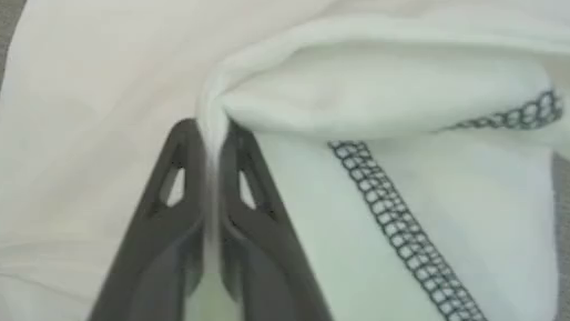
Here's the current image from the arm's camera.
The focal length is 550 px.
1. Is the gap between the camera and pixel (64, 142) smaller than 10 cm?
No.
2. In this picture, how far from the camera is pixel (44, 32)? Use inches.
9.0 in.
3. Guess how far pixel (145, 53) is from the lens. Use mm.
218 mm.
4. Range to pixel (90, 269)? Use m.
0.203 m.
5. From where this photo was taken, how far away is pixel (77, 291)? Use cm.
20.0 cm.
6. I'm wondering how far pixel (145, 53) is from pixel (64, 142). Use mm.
51 mm.
